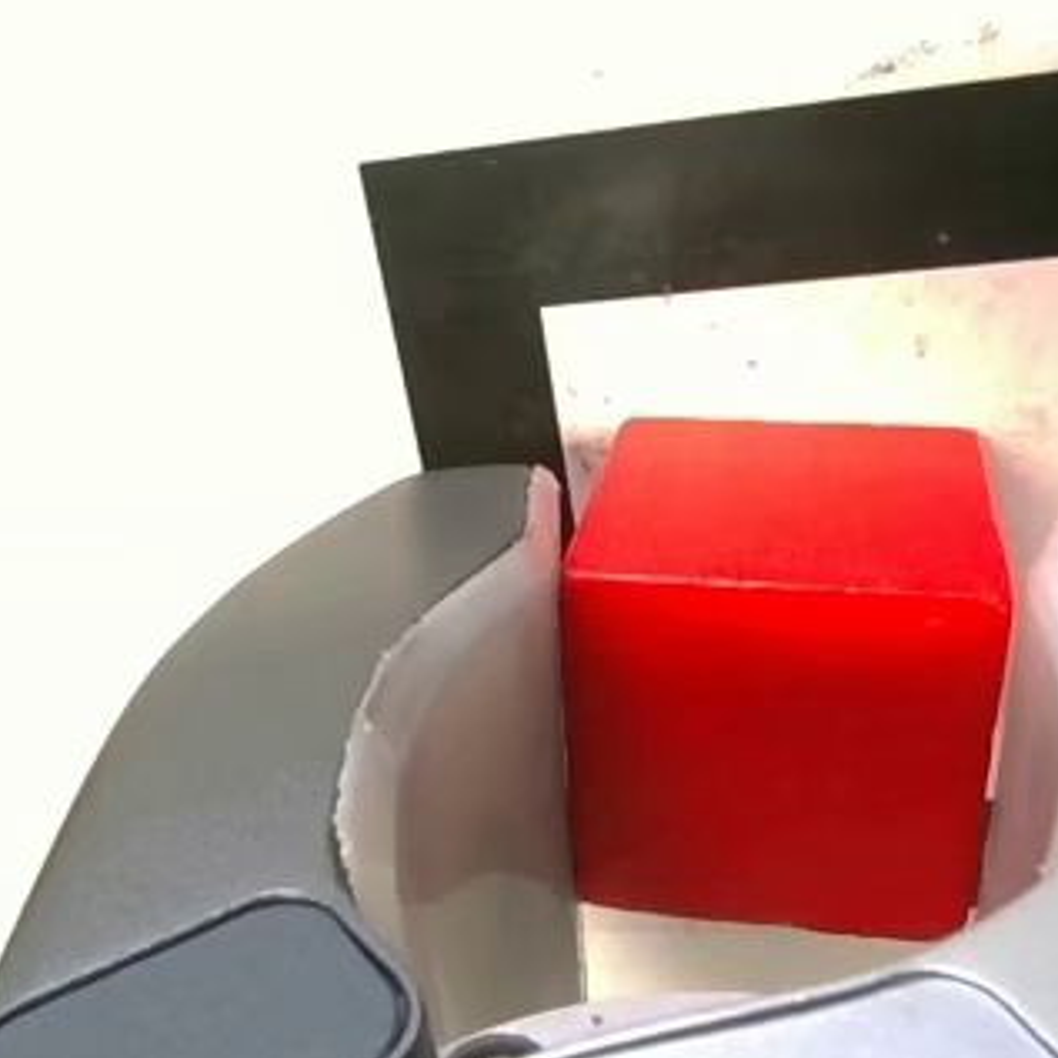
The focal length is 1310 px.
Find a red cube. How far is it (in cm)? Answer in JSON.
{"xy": [785, 625], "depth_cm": 11.3}
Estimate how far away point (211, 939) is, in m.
0.072
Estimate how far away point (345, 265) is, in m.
0.152
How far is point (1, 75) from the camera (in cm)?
14.9
